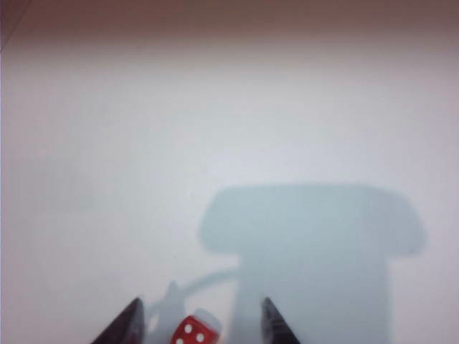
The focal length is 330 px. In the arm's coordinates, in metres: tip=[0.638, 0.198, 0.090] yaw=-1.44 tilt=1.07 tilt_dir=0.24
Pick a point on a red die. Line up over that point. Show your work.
Red die: at (194, 332)
Spot straight below the gripper: (226, 311)
Offset right in the picture ≈ -0.008 m
Offset up in the picture ≈ -0.007 m
Picture right, in the arm's axes = (cos(yaw), sin(yaw)) = (cos(-1.44), sin(-1.44)) = (0.130, -0.991)
Picture up, in the arm's axes = (-sin(yaw), cos(yaw)) = (0.991, 0.130)
Move = offset right × picture right + offset up × picture up = -0.008 × (0.130, -0.991) + (-0.007) × (0.991, 0.130) = (-0.008, 0.007) m
New position = tip + move = (0.638, 0.198) + (-0.008, 0.007) = (0.630, 0.205) m
Distance to move = √((-0.008)² + 0.007²) = 0.011 m
Lined up before the move (within 0.02 m)? 0.011 < 0.02, so yes
